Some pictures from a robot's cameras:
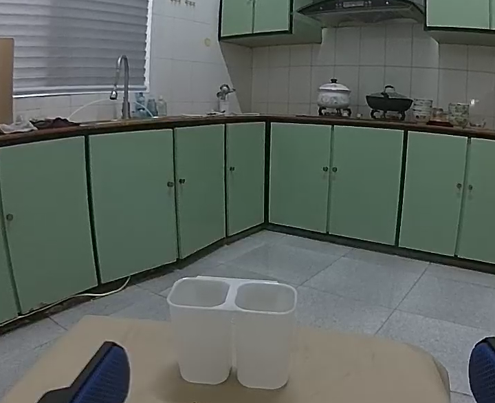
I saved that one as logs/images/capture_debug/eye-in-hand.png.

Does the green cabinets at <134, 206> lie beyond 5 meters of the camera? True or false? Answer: false
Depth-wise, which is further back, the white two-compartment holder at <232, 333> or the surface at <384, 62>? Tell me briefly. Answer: The surface at <384, 62> is the farther one.
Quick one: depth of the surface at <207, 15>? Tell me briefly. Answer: Estimated at 2.92 meters.
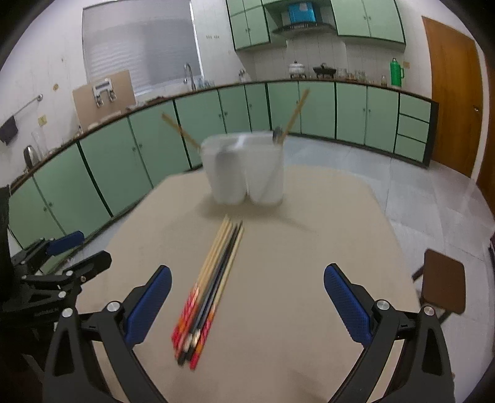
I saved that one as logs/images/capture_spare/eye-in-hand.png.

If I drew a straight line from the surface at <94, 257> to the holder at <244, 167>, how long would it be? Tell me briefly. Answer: About 0.26 meters, straight-line.
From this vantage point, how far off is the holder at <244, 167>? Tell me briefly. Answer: Looks like 0.32 meters.
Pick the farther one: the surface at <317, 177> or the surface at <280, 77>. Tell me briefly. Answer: Probably the surface at <280, 77>.
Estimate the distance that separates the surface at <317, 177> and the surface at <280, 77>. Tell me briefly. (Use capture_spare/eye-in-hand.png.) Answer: I get 2.81 meters.
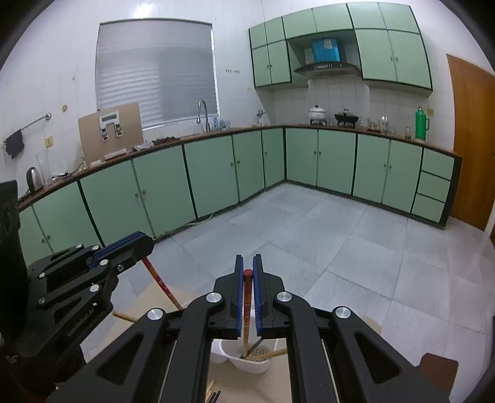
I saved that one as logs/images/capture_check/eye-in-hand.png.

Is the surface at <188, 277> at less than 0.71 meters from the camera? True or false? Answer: false
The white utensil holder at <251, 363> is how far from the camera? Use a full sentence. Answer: The camera is 0.18 meters from the white utensil holder at <251, 363>.
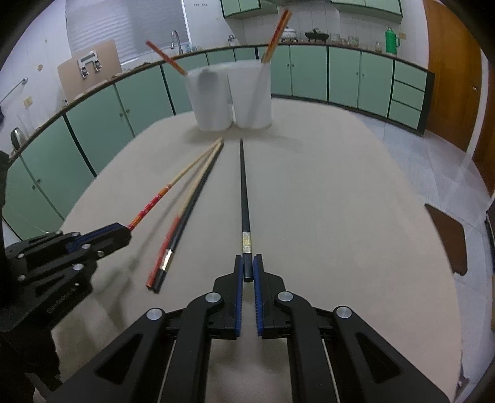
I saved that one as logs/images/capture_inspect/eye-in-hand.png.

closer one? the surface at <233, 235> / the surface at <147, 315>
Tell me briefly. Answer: The surface at <147, 315> is the nearer one.
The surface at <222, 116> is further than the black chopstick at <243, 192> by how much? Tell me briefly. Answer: by 0.12 meters
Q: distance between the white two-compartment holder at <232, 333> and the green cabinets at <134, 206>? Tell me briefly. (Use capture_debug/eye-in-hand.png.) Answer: roughly 1.59 meters
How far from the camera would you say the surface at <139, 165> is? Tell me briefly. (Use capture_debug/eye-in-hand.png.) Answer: Maybe 1.96 meters.
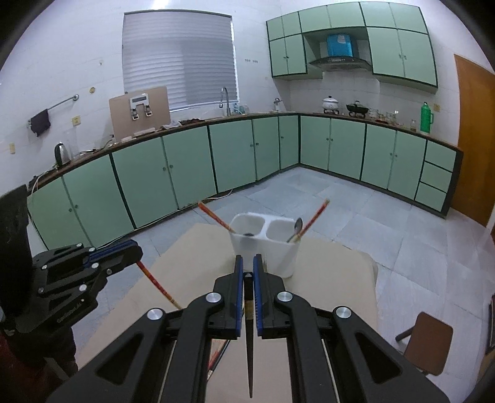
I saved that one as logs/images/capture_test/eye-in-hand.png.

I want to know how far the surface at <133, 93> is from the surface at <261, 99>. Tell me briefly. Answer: It's about 1.83 meters.
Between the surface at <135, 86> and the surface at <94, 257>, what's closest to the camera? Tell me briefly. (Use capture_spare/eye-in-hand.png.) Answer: That's the surface at <94, 257>.
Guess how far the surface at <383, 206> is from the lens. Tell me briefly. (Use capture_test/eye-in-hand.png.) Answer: 1.55 meters from the camera.
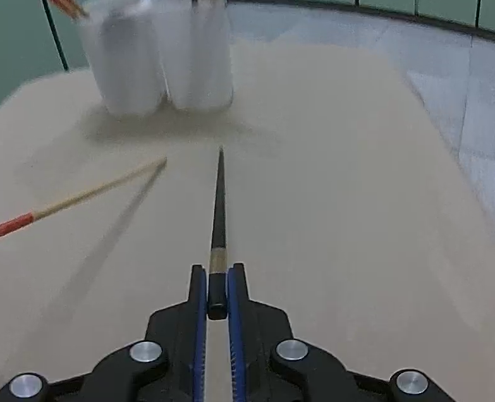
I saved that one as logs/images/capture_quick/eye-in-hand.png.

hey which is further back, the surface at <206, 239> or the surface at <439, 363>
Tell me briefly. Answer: The surface at <206, 239> is deeper.
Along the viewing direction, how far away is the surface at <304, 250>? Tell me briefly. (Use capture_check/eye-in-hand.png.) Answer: Approximately 1.30 meters.
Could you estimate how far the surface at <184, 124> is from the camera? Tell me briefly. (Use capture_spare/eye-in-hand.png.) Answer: 1.51 meters or so.
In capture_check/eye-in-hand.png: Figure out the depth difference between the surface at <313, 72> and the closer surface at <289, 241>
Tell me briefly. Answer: Something like 0.33 meters.
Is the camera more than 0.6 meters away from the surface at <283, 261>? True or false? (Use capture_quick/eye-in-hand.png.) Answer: false
